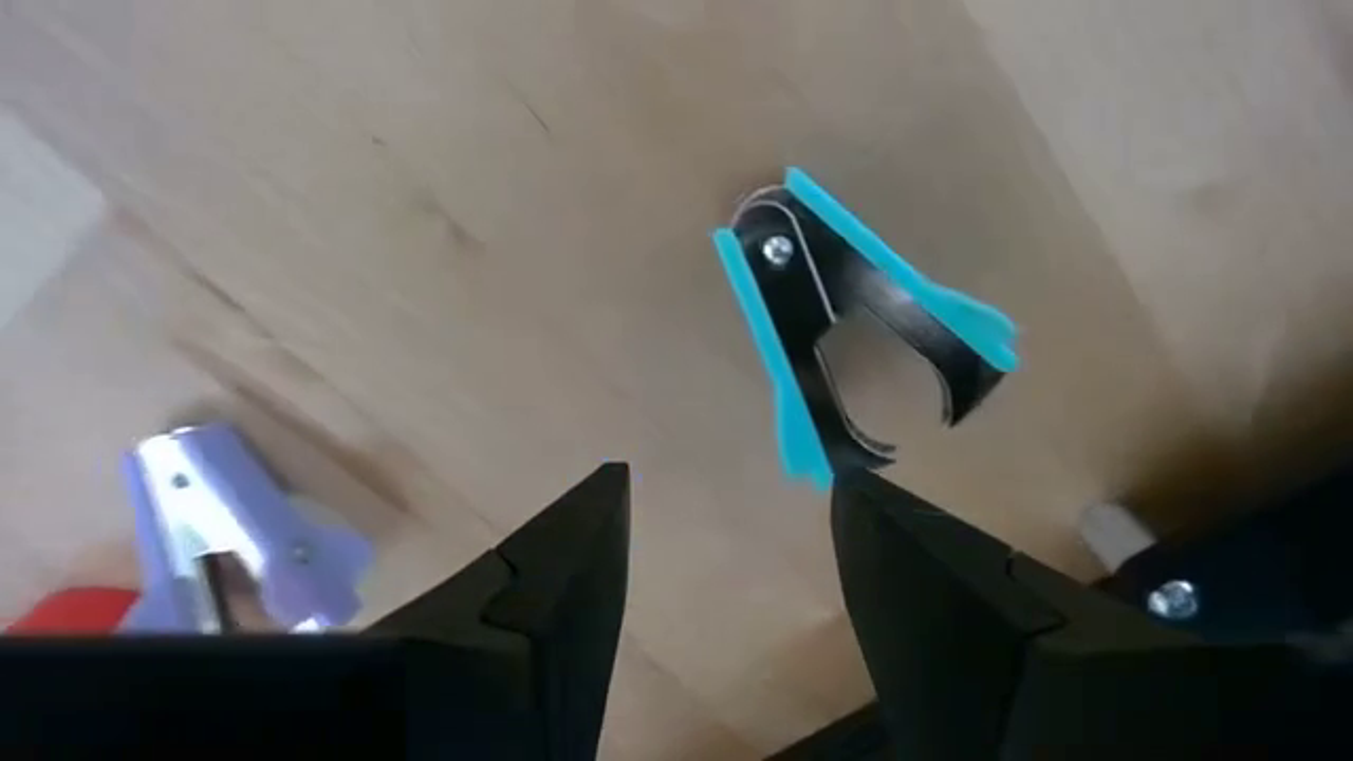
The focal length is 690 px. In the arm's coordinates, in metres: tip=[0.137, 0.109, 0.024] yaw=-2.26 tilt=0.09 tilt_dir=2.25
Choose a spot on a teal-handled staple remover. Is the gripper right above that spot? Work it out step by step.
Teal-handled staple remover: at (814, 271)
Going straight down, the gripper lands at: (728, 388)
Gap right in the picture: about 0.013 m
Gap up in the picture: about 0.030 m
Picture right, in the arm's axes = (cos(yaw), sin(yaw)) = (cos(-2.26), sin(-2.26)) = (-0.636, -0.772)
Picture up, in the arm's axes = (-sin(yaw), cos(yaw)) = (0.772, -0.636)
Move = gap right * picture right + gap up * picture up = 0.013 * (-0.636, -0.772) + 0.030 * (0.772, -0.636) = (0.015, -0.029) m
Target = tip + move = (0.137, 0.109) + (0.015, -0.029) = (0.152, 0.080) m
Distance to move = sqrt(0.015^2 + (-0.029)^2) = 0.033 m
Lined up (within 0.02 m)? 0.033 >= 0.02, so no
